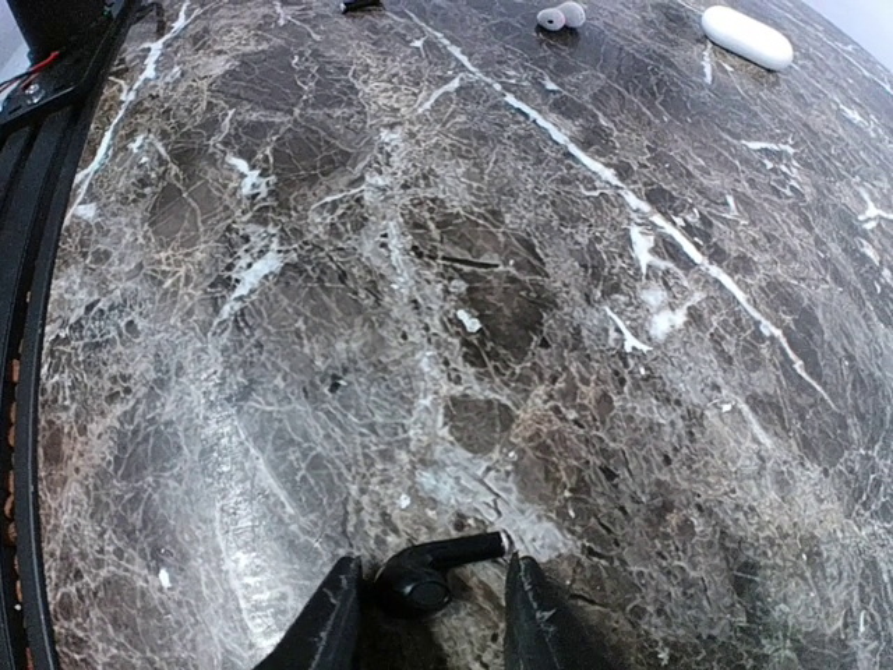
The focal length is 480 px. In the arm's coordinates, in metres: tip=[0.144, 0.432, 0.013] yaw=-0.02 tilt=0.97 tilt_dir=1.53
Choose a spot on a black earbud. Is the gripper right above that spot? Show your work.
Black earbud: pixel (410, 586)
Spot straight below the gripper: (434, 579)
Error right in the picture ≈ -0.005 m
Error up in the picture ≈ -0.001 m
Picture right, in the arm's axes = (cos(yaw), sin(yaw)) = (cos(-0.02), sin(-0.02)) = (1.000, -0.020)
Picture up, in the arm's axes = (-sin(yaw), cos(yaw)) = (0.020, 1.000)
Move = error right × picture right + error up × picture up = -0.005 × (1.000, -0.020) + (-0.001) × (0.020, 1.000) = (-0.005, -0.001) m
Target = tip + move = (0.144, 0.432) + (-0.005, -0.001) = (0.139, 0.431) m
Distance to move = √((-0.005)² + (-0.001)²) = 0.005 m
Lined up (within 0.02 m)? 0.005 < 0.02, so yes
